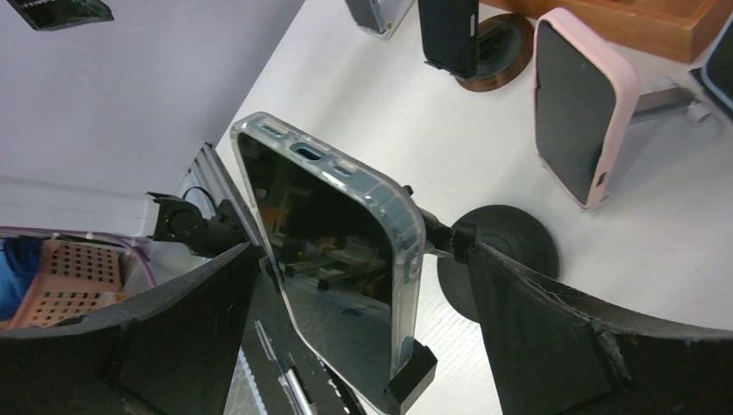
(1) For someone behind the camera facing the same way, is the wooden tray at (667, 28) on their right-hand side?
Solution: Yes.
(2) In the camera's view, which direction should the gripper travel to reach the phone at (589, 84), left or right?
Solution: Right.
